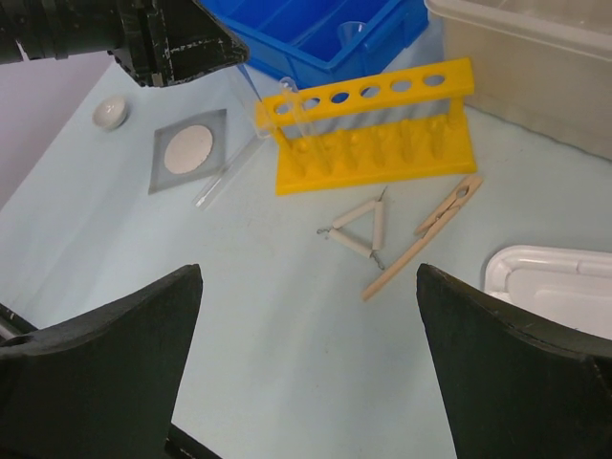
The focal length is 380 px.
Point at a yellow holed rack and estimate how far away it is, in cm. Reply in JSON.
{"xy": [406, 148], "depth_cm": 41.2}
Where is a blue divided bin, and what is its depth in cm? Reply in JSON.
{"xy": [290, 35], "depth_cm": 56.4}
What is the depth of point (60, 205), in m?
0.597
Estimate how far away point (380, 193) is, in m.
0.431
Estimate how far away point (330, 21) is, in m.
0.501
